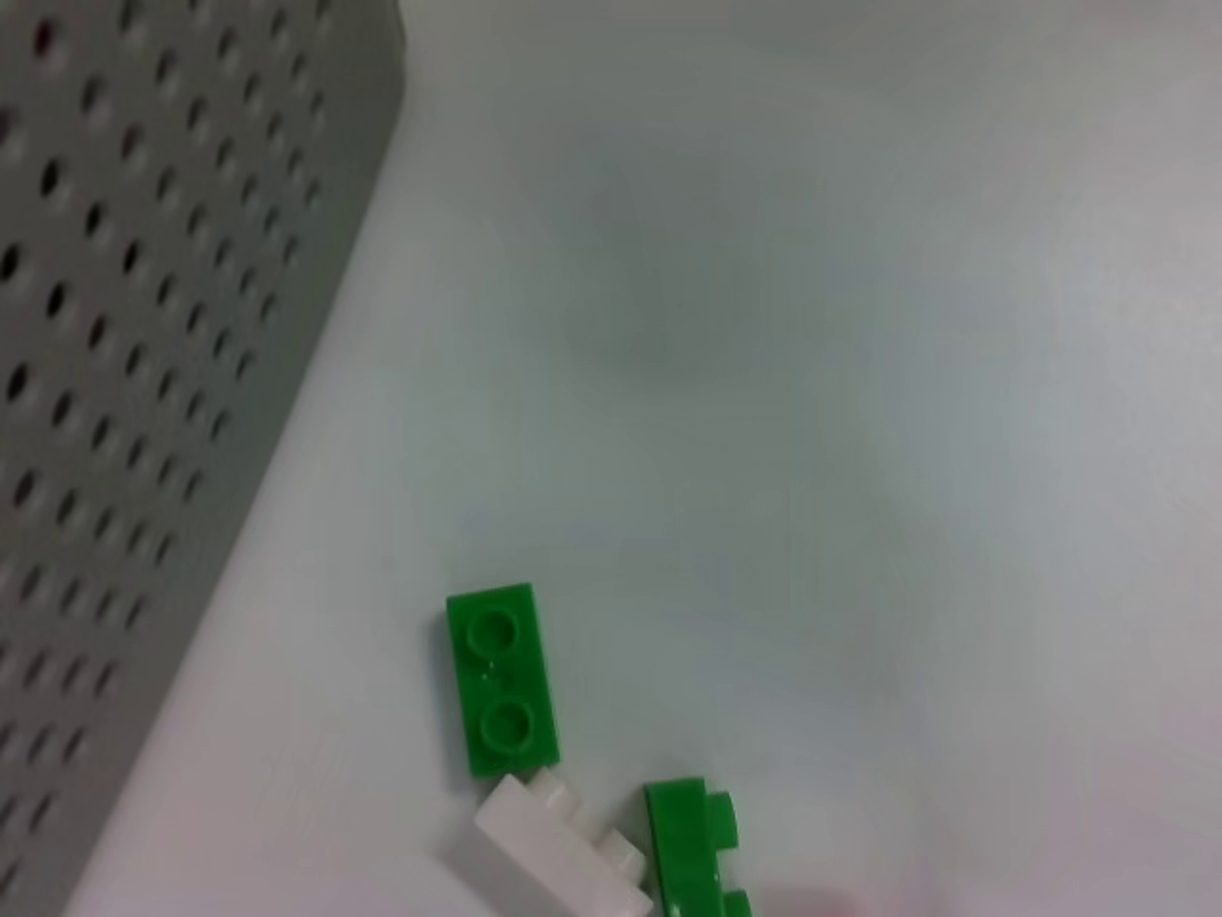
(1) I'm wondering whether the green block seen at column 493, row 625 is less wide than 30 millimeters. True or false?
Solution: True
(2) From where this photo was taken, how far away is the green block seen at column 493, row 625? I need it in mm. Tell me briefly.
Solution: Maybe 211 millimeters.
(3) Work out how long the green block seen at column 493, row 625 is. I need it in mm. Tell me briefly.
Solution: Roughly 32 millimeters.
